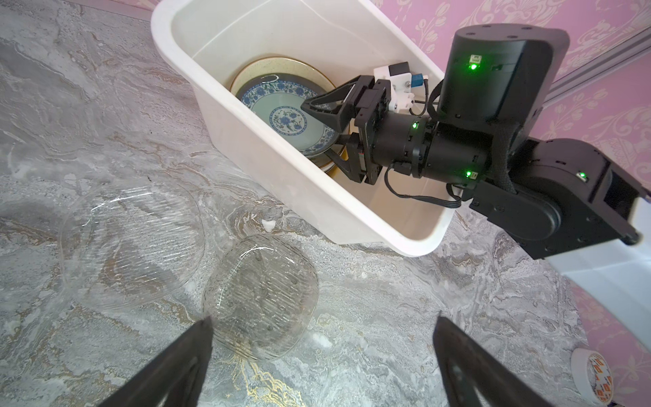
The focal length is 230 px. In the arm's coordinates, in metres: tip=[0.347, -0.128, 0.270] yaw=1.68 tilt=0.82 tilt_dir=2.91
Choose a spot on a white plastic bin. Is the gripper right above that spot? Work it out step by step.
White plastic bin: pixel (211, 36)
Where the gripper would land: (259, 291)
Gap right in the picture ≈ -0.082 m
Gap up in the picture ≈ 0.256 m
Picture right, in the arm's axes = (cos(yaw), sin(yaw)) = (cos(1.68), sin(1.68)) = (-0.109, 0.994)
Picture up, in the arm's axes = (-sin(yaw), cos(yaw)) = (-0.994, -0.109)
Move = gap right × picture right + gap up × picture up = -0.082 × (-0.109, 0.994) + 0.256 × (-0.994, -0.109) = (-0.246, -0.109) m
Target = tip + move = (0.347, -0.128) + (-0.246, -0.109) = (0.101, -0.237) m
Distance to move = √((-0.246)² + (-0.109)²) = 0.269 m
Lined up (within 0.02 m)? 0.269 ≥ 0.02, so no
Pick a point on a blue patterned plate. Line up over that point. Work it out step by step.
Blue patterned plate: pixel (274, 94)
Where the gripper would land: (259, 291)
Gap right in the picture ≈ -0.002 m
Gap up in the picture ≈ 0.269 m
Picture right, in the arm's axes = (cos(yaw), sin(yaw)) = (cos(1.68), sin(1.68)) = (-0.109, 0.994)
Picture up, in the arm's axes = (-sin(yaw), cos(yaw)) = (-0.994, -0.109)
Move = gap right × picture right + gap up × picture up = -0.002 × (-0.109, 0.994) + 0.269 × (-0.994, -0.109) = (-0.267, -0.031) m
Target = tip + move = (0.347, -0.128) + (-0.267, -0.031) = (0.080, -0.159) m
Distance to move = √((-0.267)² + (-0.031)²) = 0.269 m
Lined up before the move (within 0.02 m)? 0.269 ≥ 0.02, so no
